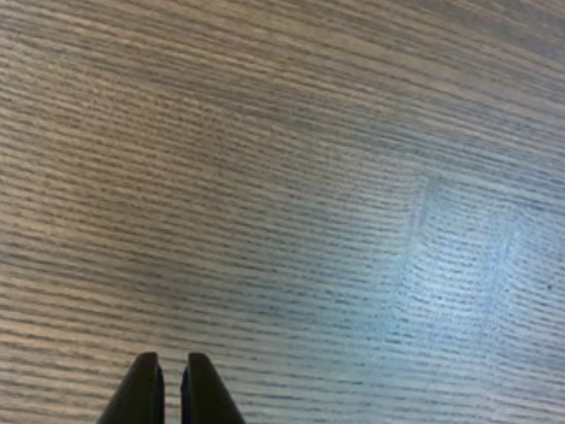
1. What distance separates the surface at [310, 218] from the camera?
16.0 cm
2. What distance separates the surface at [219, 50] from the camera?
14.4 cm
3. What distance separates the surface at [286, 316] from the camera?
15.9 cm
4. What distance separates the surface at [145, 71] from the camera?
13.5 cm
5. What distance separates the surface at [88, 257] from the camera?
13.1 cm
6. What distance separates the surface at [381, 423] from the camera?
17.7 cm
